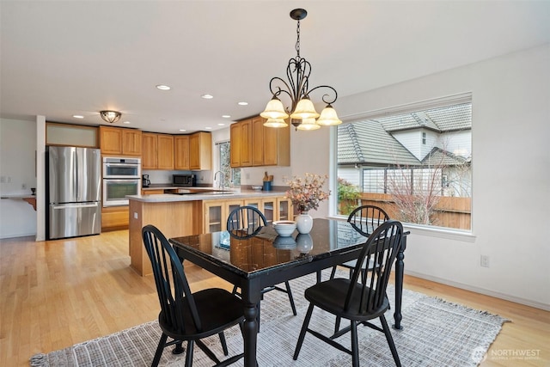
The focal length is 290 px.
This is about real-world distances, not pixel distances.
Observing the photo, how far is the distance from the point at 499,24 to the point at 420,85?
108cm

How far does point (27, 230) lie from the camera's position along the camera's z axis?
220 inches

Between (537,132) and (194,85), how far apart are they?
343 cm

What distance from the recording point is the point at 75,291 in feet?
9.41

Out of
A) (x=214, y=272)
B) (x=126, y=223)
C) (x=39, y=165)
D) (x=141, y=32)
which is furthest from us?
(x=126, y=223)

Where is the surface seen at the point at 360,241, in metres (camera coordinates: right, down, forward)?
(0.56, 0.38, 1.89)

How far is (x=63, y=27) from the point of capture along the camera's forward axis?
211cm

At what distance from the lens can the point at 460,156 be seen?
120 inches

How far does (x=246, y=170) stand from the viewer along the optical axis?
5.92m

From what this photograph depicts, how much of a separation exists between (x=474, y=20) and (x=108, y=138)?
241 inches

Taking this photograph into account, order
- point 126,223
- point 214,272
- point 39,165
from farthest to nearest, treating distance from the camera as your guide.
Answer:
point 126,223
point 39,165
point 214,272

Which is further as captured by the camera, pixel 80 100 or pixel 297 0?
pixel 80 100

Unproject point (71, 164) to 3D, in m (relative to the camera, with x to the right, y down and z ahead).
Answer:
(-3.73, -0.35, 5.29)

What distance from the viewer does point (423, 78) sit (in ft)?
10.4

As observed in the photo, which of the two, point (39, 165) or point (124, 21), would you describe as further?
point (39, 165)

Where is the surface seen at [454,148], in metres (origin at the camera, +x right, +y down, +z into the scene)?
(1.93, -0.38, 3.10)

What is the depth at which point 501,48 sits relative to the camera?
250 centimetres

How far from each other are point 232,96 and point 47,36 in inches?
80.2

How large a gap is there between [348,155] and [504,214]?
1904 millimetres

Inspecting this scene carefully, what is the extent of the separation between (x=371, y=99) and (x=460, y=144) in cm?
115

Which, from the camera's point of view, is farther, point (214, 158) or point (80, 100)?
point (214, 158)

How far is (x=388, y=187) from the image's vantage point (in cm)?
364

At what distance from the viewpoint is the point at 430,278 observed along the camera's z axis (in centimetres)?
317
